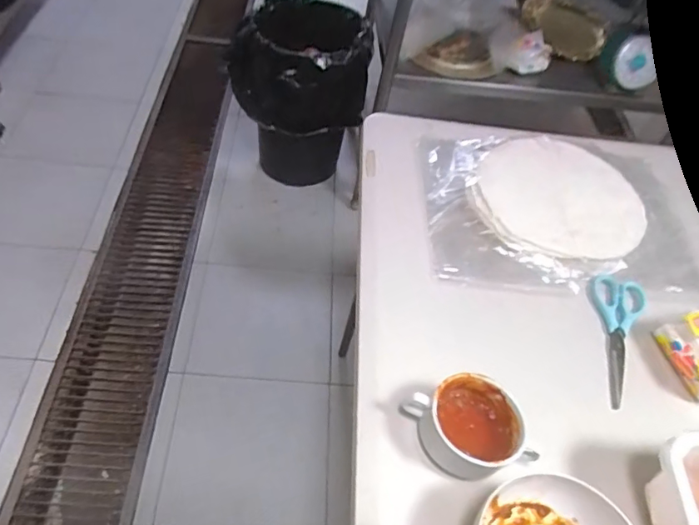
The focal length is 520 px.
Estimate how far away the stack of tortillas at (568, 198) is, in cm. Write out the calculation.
Opposite edges: (470, 179), (647, 228)
Real size ≈ 28.8 cm
Size in pixels = √((647 - 470)² + (228 - 179)²) = 184 px
Depth = focal length · real size / size in pixels = 520 · 28.8 / 184 = 81.4 cm
